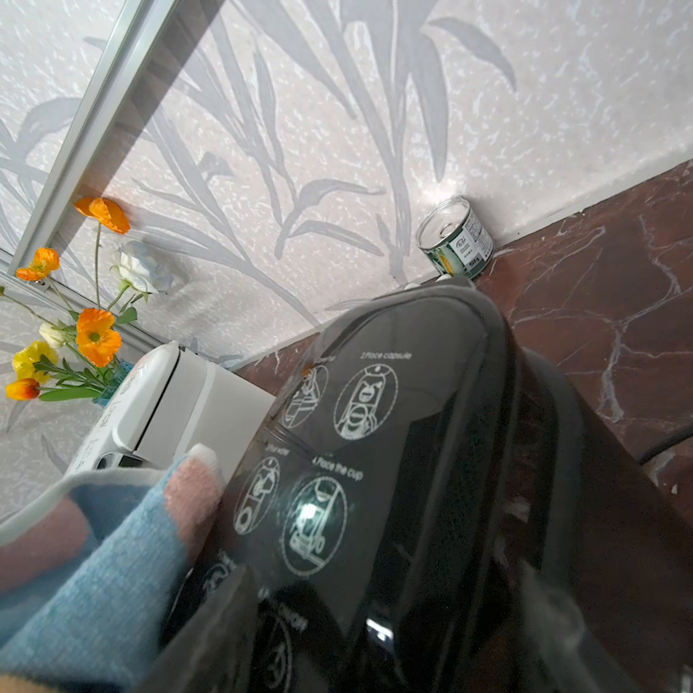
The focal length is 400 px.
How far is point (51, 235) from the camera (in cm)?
62.0
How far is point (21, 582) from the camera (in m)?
0.126
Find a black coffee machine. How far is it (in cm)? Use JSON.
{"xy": [446, 551], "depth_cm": 8.5}
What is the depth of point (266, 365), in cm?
76.2
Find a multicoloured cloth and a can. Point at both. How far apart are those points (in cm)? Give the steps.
Multicoloured cloth: pixel (34, 620), depth: about 10.4 cm
Can: pixel (454, 239), depth: about 44.8 cm
Offset across the image: about 25.6 cm
Depth offset = 44.8 - 10.4 = 34.4 cm
Total distance = sqrt(offset across the image^2 + depth offset^2) = sqrt(25.6^2 + 34.4^2) = 42.9 cm
